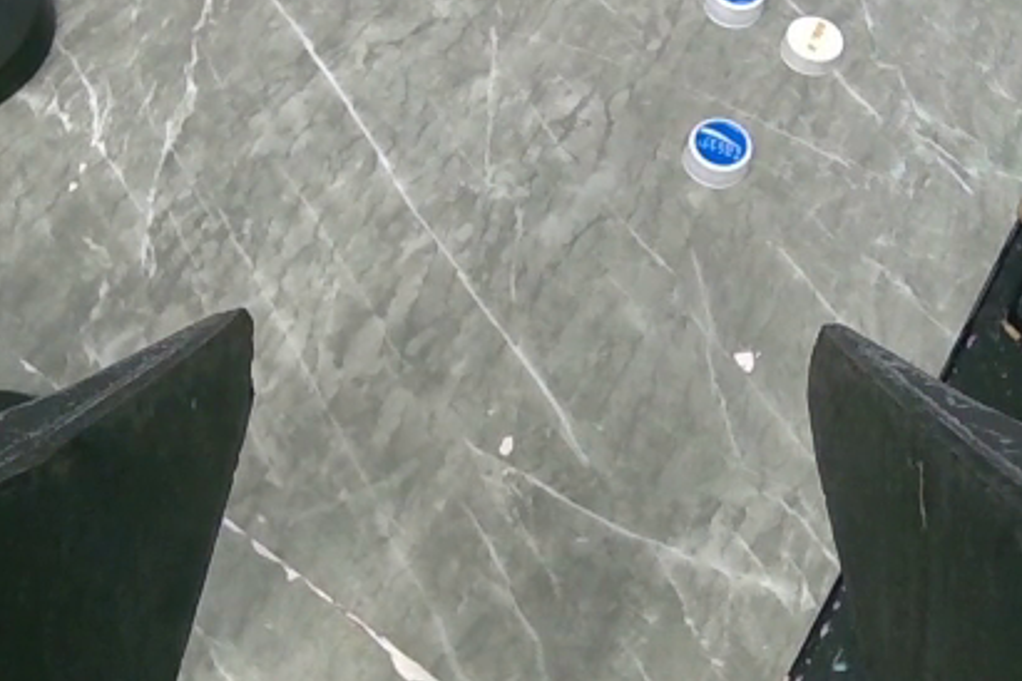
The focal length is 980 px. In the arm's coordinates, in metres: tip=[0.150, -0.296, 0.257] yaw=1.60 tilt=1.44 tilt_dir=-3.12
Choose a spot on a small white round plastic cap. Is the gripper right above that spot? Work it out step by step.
Small white round plastic cap: at (717, 155)
Spot straight below the gripper: (498, 622)
Gap right in the picture ≈ 0.090 m
Gap up in the picture ≈ 0.200 m
Picture right, in the arm's axes = (cos(yaw), sin(yaw)) = (cos(1.60), sin(1.60)) = (-0.029, 1.000)
Picture up, in the arm's axes = (-sin(yaw), cos(yaw)) = (-1.000, -0.029)
Move = gap right × picture right + gap up × picture up = 0.090 × (-0.029, 1.000) + 0.200 × (-1.000, -0.029) = (-0.203, 0.084) m
Goal = tip + move = (0.150, -0.296) + (-0.203, 0.084) = (-0.053, -0.212) m
Length of the move = √((-0.203)² + 0.084²) = 0.220 m
Lined up (within 0.02 m)? 0.220 ≥ 0.02, so no
